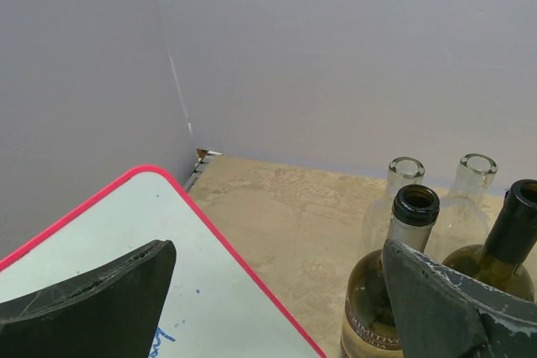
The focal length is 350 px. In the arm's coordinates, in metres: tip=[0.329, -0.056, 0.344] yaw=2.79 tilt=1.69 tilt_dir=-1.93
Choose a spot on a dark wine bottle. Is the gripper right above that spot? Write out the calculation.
Dark wine bottle: at (491, 261)
Spot straight below the gripper: below the image
Offset right in the image ≈ 0.151 m
Offset up in the image ≈ 0.062 m
Image right, in the arm's axes = (cos(yaw), sin(yaw)) = (cos(2.79), sin(2.79)) = (-0.939, 0.344)
Image up, in the arm's axes = (-sin(yaw), cos(yaw)) = (-0.344, -0.939)
Move = offset right × image right + offset up × image up = 0.151 × (-0.939, 0.344) + 0.062 × (-0.344, -0.939) = (-0.163, -0.006) m
Target = tip + move = (0.329, -0.056) + (-0.163, -0.006) = (0.166, -0.062) m
Distance to move = √((-0.163)² + (-0.006)²) = 0.163 m
Lined up (within 0.02 m)? 0.163 ≥ 0.02, so no
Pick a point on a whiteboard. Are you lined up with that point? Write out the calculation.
Whiteboard: at (228, 334)
Spot straight below the gripper: below the image
Offset right in the image ≈ -0.058 m
Offset up in the image ≈ 0.060 m
Image right, in the arm's axes = (cos(yaw), sin(yaw)) = (cos(2.79), sin(2.79)) = (-0.939, 0.344)
Image up, in the arm's axes = (-sin(yaw), cos(yaw)) = (-0.344, -0.939)
Move = offset right × image right + offset up × image up = -0.058 × (-0.939, 0.344) + 0.060 × (-0.344, -0.939) = (0.034, -0.076) m
Target = tip + move = (0.329, -0.056) + (0.034, -0.076) = (0.363, -0.132) m
Distance to move = √(0.034² + (-0.076)²) = 0.083 m
Lined up (within 0.02 m)? 0.083 ≥ 0.02, so no
